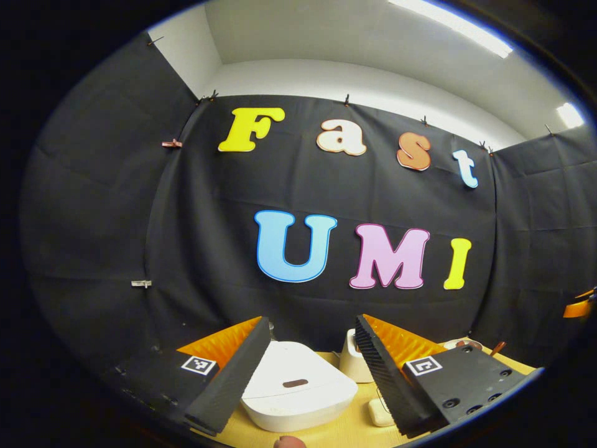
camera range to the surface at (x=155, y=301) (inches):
27.0
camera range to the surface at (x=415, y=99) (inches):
39.2
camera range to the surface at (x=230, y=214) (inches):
31.3
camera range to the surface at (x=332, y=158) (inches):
33.9
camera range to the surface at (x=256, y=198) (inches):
32.0
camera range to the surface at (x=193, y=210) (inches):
30.8
